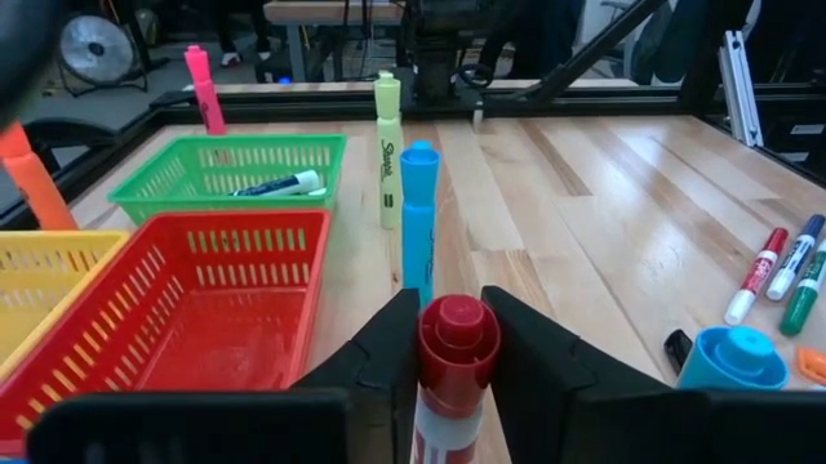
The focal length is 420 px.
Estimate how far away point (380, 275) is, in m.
0.30
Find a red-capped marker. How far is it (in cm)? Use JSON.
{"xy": [744, 298], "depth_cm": 26.8}
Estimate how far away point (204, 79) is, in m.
0.39
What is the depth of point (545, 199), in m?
0.39
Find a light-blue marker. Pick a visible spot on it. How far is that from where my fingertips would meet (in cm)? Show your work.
Where the fingertips would meet: pixel (454, 309), depth ≈ 11.0 cm
Light-blue marker: pixel (420, 156), depth ≈ 19.1 cm
Ahead = object depth - fingertip depth = 19.1 - 11.0 = 8.1 cm
Right of the fingertips ≈ -0.8 cm
Down from the fingertips ≈ -5.5 cm
Straight-line distance = √(ahead² + right² + down²) = √(8.1² + (-0.8)² + (-5.5)²) = 9.8 cm
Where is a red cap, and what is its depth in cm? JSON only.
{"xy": [776, 242], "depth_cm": 31.6}
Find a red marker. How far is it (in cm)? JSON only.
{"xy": [460, 337], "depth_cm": 8.3}
